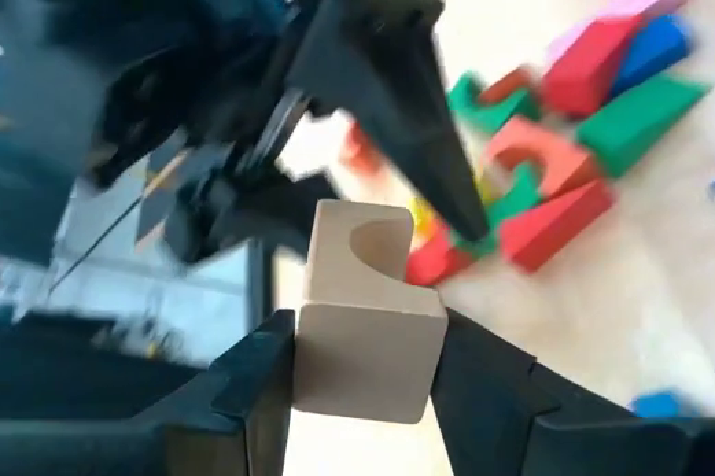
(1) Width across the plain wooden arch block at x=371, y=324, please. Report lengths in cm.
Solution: 2.8 centimeters
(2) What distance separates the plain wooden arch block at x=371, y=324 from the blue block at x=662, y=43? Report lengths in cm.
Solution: 27.3 centimeters
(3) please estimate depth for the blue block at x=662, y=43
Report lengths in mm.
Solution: 246 millimeters
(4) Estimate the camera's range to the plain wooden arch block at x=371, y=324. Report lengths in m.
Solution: 0.088 meters
